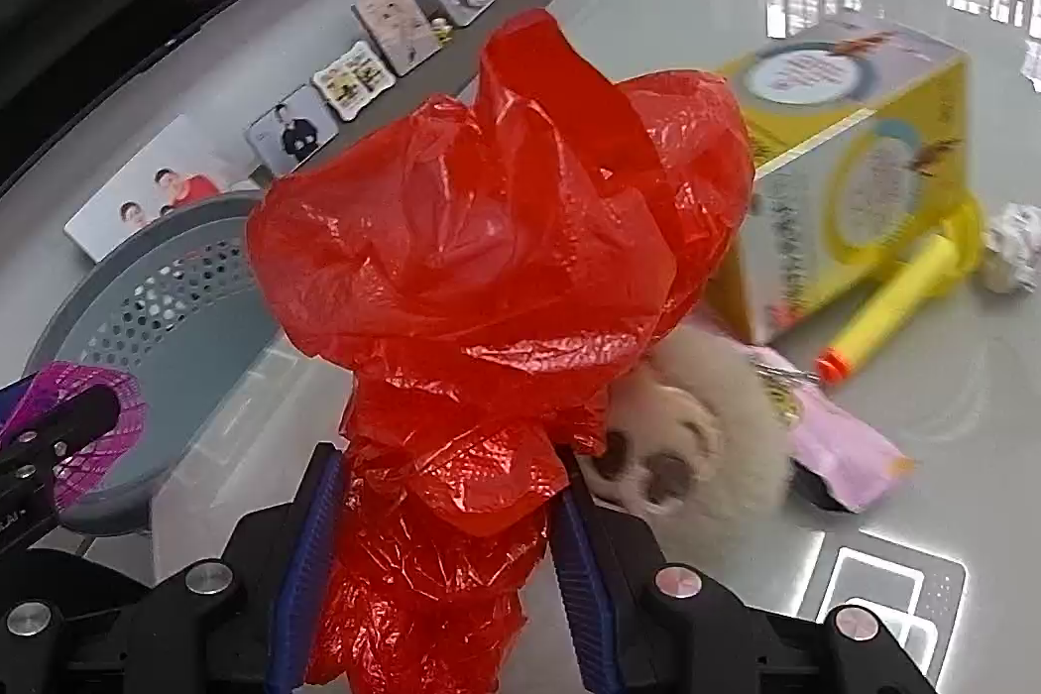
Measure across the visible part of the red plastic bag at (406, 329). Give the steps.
Physical span ≈ 7.7 cm
Opposite edges: (249, 247), (602, 432)
Span in pixels = sqrt((602 - 249)^2 + (432 - 247)^2) = 399 px
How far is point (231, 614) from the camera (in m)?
0.071
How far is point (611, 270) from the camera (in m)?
0.090
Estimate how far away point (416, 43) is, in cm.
126.2
